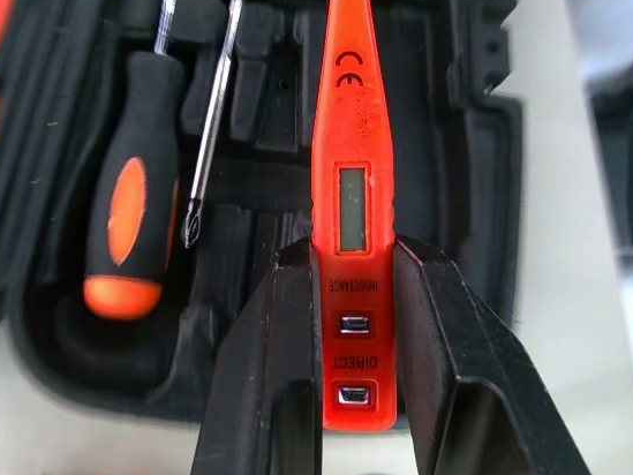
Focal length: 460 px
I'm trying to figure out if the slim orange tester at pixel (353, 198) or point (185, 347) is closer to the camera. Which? the slim orange tester at pixel (353, 198)
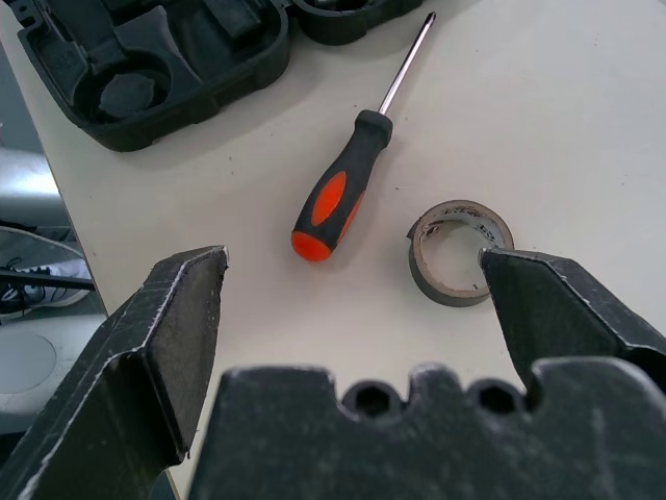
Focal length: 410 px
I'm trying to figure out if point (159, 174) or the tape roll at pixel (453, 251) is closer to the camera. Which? the tape roll at pixel (453, 251)
